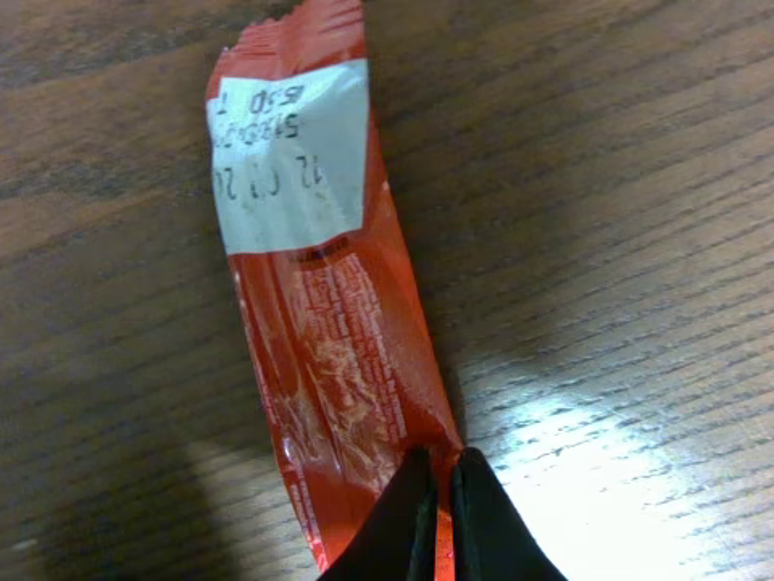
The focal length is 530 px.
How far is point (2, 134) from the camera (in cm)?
8.7
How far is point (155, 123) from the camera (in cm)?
8.6
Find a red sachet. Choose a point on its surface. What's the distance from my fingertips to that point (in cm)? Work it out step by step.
Where the fingertips would meet: at (432, 476), depth ≈ 9.5 cm
Red sachet: at (342, 354), depth ≈ 8.1 cm
Forward = object depth - fingertip depth = 8.1 - 9.5 = -1.4 cm
Right of the fingertips ≈ -1.4 cm
Down from the fingertips ≈ -2.4 cm
Total distance = √(forward² + right² + down²) = √((-1.4)² + (-1.4)² + (-2.4)²) = 3.1 cm
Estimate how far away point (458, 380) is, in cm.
9.7
